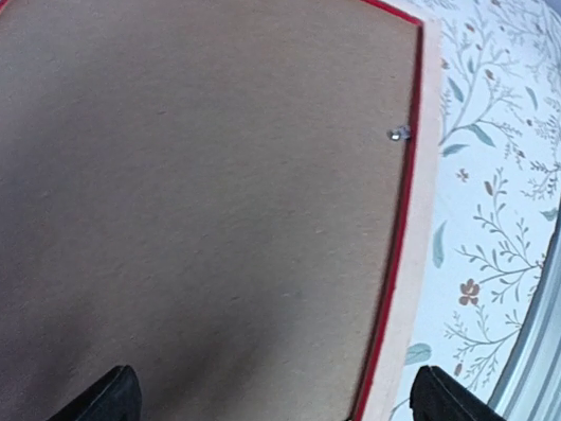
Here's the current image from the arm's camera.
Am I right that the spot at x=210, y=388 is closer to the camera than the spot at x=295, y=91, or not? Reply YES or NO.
YES
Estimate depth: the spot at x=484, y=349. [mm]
196 millimeters
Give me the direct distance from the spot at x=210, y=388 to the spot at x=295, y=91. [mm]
177 millimeters
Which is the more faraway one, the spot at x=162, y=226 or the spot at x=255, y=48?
the spot at x=255, y=48
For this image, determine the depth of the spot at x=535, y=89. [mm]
285 millimeters
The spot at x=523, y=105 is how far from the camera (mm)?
271 millimeters
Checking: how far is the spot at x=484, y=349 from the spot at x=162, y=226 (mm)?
210 millimeters
